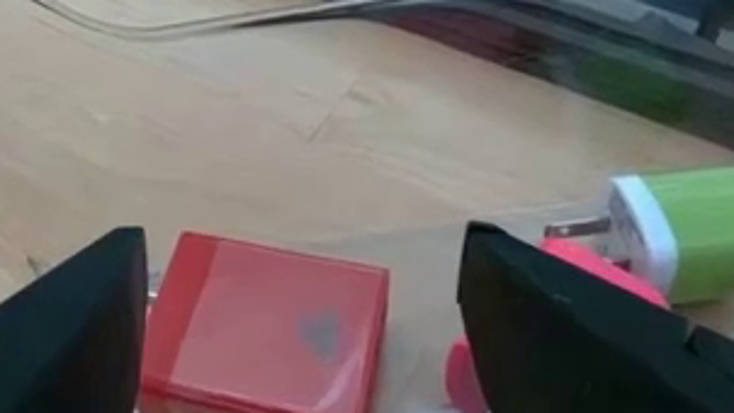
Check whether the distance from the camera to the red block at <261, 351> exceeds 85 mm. yep
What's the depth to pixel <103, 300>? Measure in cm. approx. 8.0 cm
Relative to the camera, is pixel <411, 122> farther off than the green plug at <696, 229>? yep
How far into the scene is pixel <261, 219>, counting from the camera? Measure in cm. approx. 24.3 cm
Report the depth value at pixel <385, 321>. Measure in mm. approx. 206 mm
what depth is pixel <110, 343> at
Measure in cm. approx. 8.3 cm
